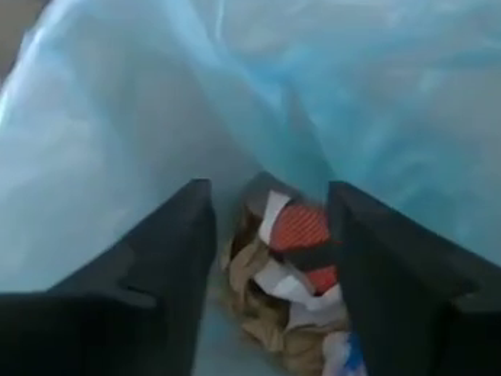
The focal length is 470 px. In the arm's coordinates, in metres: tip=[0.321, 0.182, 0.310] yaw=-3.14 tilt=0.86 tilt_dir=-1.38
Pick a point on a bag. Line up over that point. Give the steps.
Bag: at (462, 76)
Where the gripper would land: (323, 314)
Offset right in the image ≈ 0.067 m
Offset up in the image ≈ 0.067 m
Image right, in the arm's axes = (cos(yaw), sin(yaw)) = (cos(-3.14), sin(-3.14)) = (-1.000, -0.002)
Image up, in the arm's axes = (-sin(yaw), cos(yaw)) = (0.002, -1.000)
Move = offset right * image right + offset up * image up = 0.067 * (-1.000, -0.002) + 0.067 * (0.002, -1.000) = (-0.067, -0.067) m
New position = tip + move = (0.321, 0.182) + (-0.067, -0.067) = (0.254, 0.115) m
Length of the move = sqrt((-0.067)^2 + (-0.067)^2) = 0.095 m
Lined up before the move (within 0.02 m)? 0.095 >= 0.02, so no
